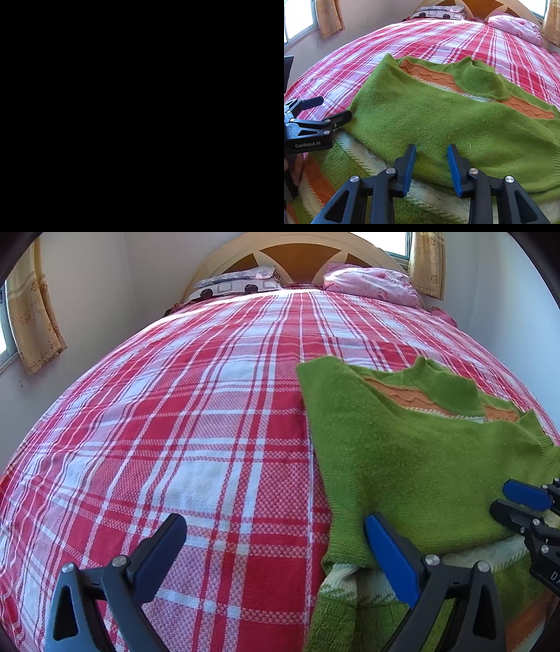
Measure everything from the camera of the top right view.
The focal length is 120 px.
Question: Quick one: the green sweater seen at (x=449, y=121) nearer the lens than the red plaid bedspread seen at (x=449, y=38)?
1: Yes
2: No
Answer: 1

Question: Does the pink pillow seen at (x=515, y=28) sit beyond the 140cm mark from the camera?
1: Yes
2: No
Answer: 2

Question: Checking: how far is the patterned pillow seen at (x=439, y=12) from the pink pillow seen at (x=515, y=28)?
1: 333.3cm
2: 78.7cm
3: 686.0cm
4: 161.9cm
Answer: 2

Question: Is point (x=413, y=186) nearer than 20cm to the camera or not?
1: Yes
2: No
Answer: 1

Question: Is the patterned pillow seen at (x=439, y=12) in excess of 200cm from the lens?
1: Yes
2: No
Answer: 2

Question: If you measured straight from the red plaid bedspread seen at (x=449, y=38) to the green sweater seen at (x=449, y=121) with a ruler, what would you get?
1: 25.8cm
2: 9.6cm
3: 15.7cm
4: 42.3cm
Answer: 4

